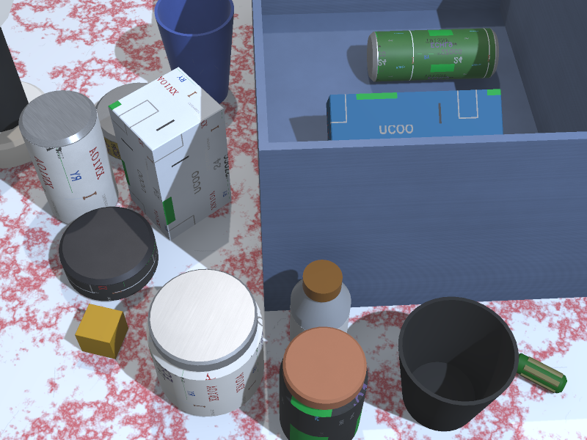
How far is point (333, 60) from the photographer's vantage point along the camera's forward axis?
900 mm

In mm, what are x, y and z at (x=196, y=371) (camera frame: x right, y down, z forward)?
(-72, 112, 593)

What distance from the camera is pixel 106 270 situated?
69.9cm

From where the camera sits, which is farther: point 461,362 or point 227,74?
point 227,74

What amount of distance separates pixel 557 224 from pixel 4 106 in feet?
1.687

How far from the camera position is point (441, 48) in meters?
0.843

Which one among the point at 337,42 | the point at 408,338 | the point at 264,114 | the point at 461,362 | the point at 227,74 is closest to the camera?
the point at 264,114

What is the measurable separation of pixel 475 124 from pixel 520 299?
170mm

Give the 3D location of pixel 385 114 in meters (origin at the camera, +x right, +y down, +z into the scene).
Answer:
(0.087, -0.100, 0.761)

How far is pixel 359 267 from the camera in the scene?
0.666m

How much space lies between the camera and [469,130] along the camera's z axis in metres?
0.763

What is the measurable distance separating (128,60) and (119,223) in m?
0.252

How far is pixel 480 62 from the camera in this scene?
0.849 m

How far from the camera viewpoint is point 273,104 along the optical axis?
0.860m

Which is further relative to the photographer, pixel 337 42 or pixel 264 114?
pixel 337 42

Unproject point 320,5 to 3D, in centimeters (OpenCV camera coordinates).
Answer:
(3.1, -25.0, 93.7)

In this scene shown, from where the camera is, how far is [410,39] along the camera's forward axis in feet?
2.771

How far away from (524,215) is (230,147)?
1.077ft

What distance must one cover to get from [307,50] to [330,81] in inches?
2.14

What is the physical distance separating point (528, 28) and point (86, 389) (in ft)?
1.894

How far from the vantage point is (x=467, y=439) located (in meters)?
0.651

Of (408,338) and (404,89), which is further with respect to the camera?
(404,89)

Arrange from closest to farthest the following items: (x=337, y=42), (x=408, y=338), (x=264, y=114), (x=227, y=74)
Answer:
(x=264, y=114) → (x=408, y=338) → (x=227, y=74) → (x=337, y=42)
